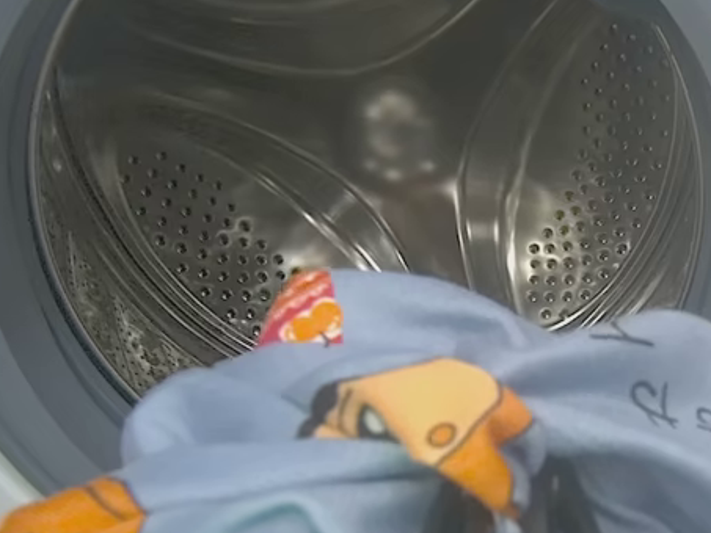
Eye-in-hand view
Input: How much distance separates the camera from pixel <52, 367>? Measure in centimeters.
Output: About 33.6 cm
Input: What is the distance between the camera and pixel <535, 279>? Measure in centimeters.
Output: About 60.3 cm
Input: Camera-to-pixel <399, 377> range? Measure in centimeters.
Output: About 8.8 cm
Input: Which one is less deep in the scene, pixel <551, 408> or pixel <449, 22>?
Output: Pixel <551, 408>
Input: whether pixel <514, 508> is farther from the viewer than pixel <691, 367>
(Y/N)
Output: N
Input: In three-dimensional space, how far apart are pixel <514, 508> and pixel <52, 367>? Measure in centimeters.
Output: About 29.1 cm
